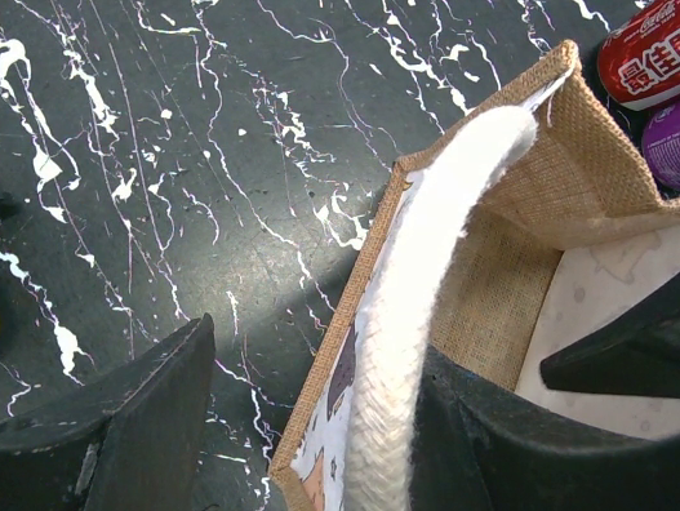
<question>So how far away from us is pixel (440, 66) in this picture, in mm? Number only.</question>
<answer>358</answer>
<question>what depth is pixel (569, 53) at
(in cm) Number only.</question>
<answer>18.2</answer>
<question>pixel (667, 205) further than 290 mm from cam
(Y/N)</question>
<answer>N</answer>
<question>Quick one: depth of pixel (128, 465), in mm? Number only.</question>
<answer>81</answer>
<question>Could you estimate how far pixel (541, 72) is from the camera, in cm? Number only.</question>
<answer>18.6</answer>
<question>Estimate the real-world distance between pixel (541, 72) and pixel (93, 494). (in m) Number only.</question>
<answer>0.187</answer>
